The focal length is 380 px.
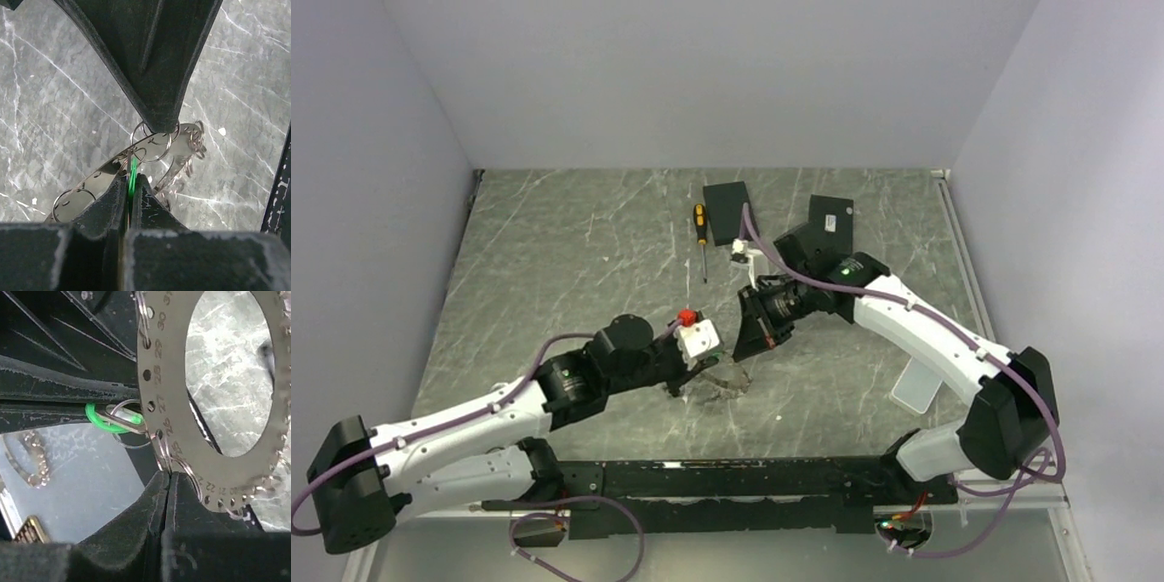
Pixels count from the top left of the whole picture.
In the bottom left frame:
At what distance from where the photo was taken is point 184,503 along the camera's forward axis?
0.11 meters

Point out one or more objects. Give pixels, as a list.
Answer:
- keyring (164, 365)

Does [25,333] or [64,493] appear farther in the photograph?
[64,493]

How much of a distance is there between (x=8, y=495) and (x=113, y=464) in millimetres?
364

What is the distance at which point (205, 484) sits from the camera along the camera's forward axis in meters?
0.16

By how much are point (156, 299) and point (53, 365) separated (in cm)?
4.6

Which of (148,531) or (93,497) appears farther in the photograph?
(93,497)

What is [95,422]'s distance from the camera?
0.492 feet

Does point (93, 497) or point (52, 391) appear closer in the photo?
point (52, 391)

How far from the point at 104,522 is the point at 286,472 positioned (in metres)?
0.29

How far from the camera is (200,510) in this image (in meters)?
0.10

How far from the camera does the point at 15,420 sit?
0.14 meters

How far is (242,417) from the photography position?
0.33 m

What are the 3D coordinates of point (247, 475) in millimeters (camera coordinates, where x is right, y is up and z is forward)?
(50, -19, 181)

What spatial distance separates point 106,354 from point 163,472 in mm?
56

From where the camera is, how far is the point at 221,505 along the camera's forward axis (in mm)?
168

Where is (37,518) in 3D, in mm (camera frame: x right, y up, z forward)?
(-184, -142, 678)

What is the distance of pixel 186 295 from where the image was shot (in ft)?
0.49
